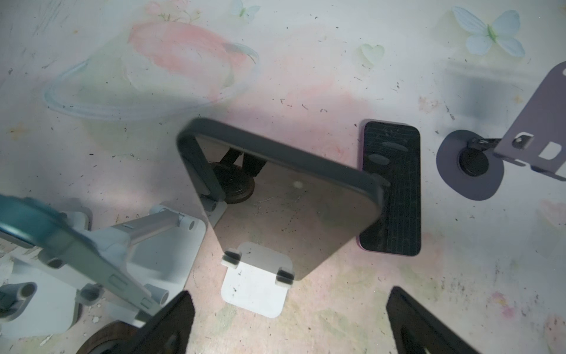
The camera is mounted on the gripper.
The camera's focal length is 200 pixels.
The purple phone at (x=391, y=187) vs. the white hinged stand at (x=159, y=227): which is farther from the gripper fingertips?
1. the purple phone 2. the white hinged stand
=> 1
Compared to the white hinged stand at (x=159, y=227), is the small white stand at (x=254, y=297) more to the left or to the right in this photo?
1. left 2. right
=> 2
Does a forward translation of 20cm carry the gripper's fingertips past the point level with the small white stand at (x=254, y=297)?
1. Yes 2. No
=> 1
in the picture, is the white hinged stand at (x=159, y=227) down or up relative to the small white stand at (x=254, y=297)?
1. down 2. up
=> 2
